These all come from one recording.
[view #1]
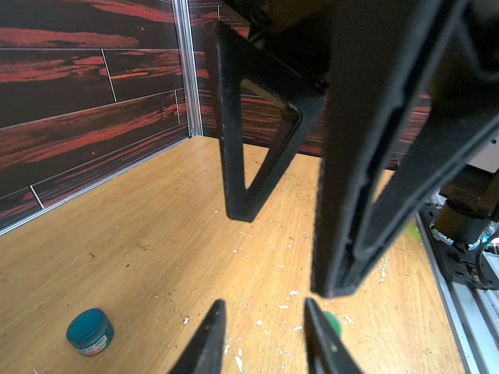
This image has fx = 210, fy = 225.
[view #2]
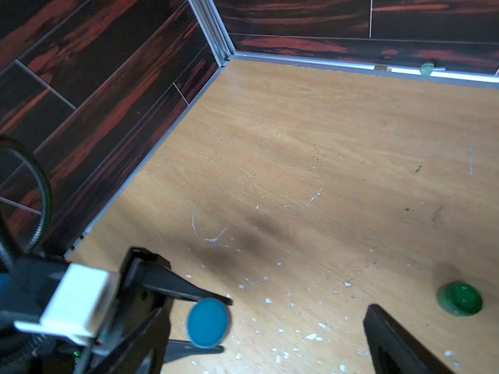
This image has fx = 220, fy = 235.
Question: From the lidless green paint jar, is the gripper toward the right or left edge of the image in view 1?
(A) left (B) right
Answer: B

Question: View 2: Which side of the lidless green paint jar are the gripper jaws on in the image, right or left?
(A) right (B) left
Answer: B

